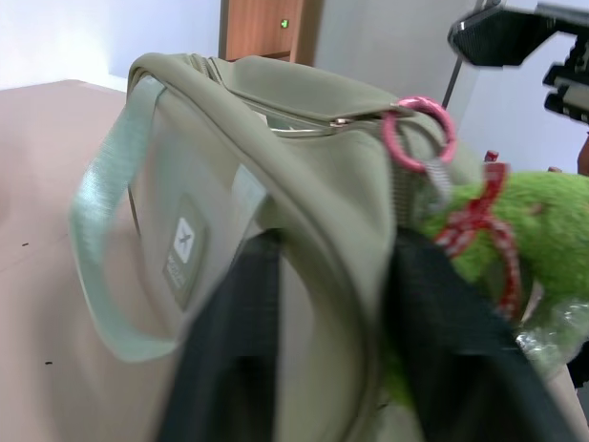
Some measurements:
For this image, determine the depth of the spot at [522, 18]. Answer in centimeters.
Approximately 18.8 cm
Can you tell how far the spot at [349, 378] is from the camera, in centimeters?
Approximately 7.6 cm
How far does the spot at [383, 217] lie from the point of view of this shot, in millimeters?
Approximately 84 mm
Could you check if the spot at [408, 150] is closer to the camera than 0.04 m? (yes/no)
No
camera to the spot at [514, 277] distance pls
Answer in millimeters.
Approximately 87 mm
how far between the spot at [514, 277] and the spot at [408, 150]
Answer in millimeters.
Approximately 40 mm
